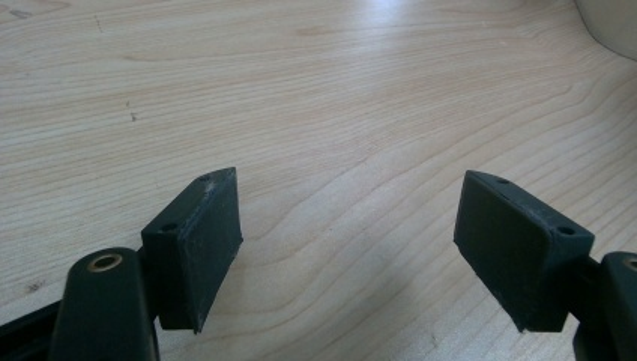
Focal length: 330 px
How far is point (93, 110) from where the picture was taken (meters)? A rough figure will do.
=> 0.13 m
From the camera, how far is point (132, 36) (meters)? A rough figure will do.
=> 0.16 m
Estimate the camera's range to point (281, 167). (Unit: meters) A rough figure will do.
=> 0.13 m
